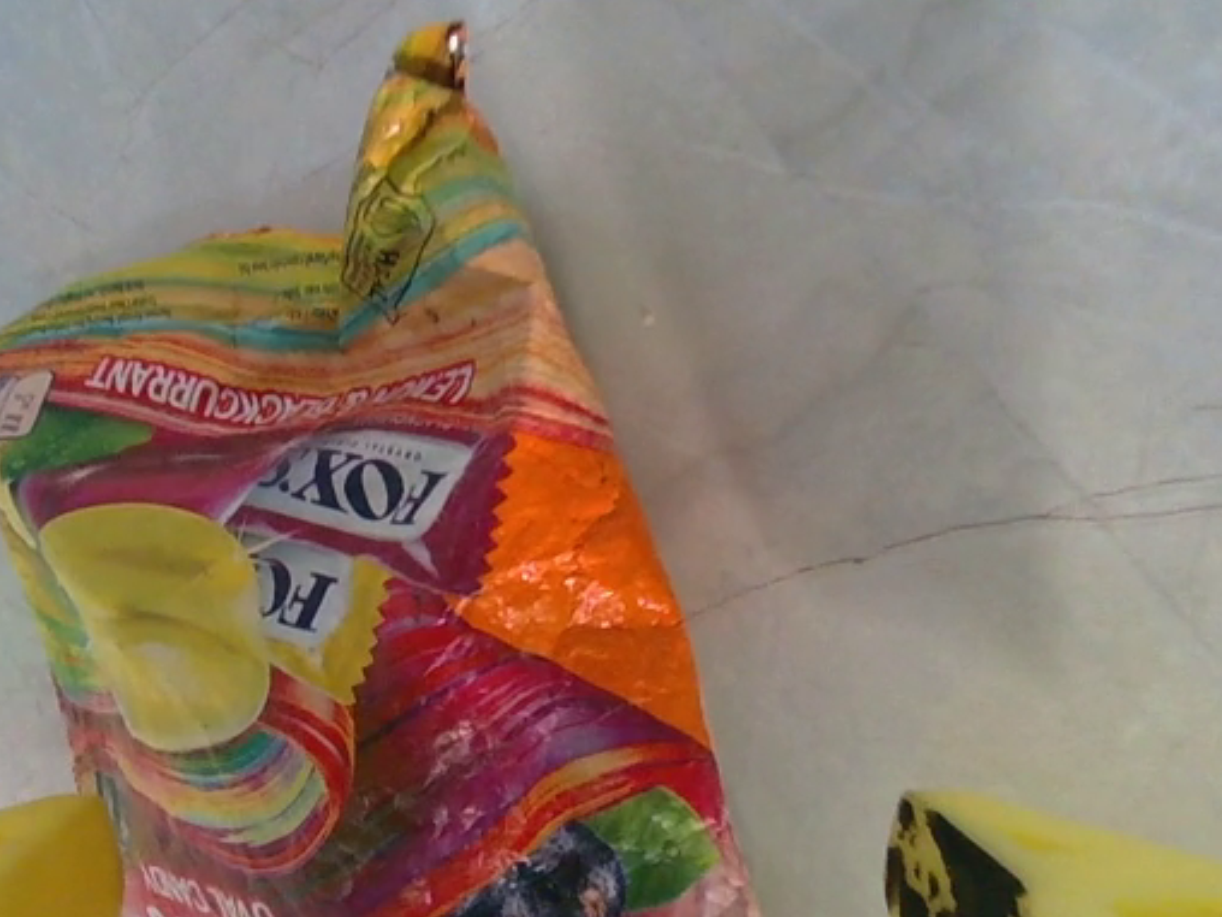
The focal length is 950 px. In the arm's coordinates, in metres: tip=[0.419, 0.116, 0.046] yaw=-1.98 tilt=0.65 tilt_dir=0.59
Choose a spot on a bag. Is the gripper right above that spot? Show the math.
Bag: pixel (301, 477)
Where the gripper would land: (510, 837)
Offset right in the image ≈ -0.025 m
Offset up in the image ≈ 0.035 m
Image right, in the arm's axes = (cos(yaw), sin(yaw)) = (cos(-1.98), sin(-1.98)) = (-0.398, -0.917)
Image up, in the arm's axes = (-sin(yaw), cos(yaw)) = (0.917, -0.398)
Move = offset right × image right + offset up × image up = -0.025 × (-0.398, -0.917) + 0.035 × (0.917, -0.398) = (0.042, 0.009) m
Target = tip + move = (0.419, 0.116) + (0.042, 0.009) = (0.461, 0.125) m
Distance to move = √(0.042² + 0.009²) = 0.043 m
Lined up (within 0.02 m)? 0.043 ≥ 0.02, so no
